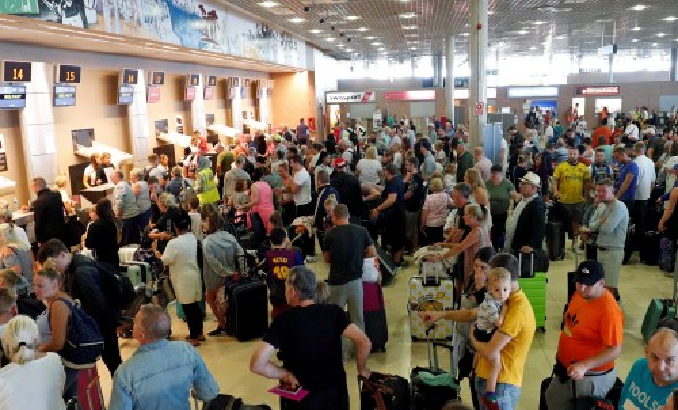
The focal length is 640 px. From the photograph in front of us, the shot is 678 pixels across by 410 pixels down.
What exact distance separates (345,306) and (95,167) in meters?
8.33

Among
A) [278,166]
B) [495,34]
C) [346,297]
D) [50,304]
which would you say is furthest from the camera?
[495,34]

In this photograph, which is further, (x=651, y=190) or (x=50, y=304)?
(x=651, y=190)

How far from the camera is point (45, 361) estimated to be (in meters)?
3.30

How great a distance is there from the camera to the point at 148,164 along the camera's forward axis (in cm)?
1324

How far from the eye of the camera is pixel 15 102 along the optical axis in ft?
34.9

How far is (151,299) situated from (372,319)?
267 centimetres

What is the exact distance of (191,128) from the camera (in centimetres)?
1916

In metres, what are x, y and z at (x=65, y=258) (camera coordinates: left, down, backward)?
(2.05, 0.41, -4.94)

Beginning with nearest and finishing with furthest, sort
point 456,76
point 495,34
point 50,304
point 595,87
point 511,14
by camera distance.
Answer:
point 50,304
point 511,14
point 495,34
point 595,87
point 456,76

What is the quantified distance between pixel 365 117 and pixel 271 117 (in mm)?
4072

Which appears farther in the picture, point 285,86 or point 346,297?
point 285,86

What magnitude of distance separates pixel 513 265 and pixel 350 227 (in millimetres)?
1992

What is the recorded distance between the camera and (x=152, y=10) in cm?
1070

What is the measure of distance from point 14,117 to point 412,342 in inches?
331

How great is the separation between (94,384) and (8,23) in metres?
5.35

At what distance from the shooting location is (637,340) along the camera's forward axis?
6094 millimetres

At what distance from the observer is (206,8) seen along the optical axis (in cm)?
1332

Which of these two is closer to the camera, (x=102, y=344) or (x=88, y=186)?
(x=102, y=344)

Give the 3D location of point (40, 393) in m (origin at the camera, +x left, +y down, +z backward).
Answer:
(1.48, 0.94, -3.23)

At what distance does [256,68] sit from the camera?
22354mm

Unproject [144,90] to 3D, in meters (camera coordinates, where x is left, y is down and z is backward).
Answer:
(4.52, -2.64, -15.56)

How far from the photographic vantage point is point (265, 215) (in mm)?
8462
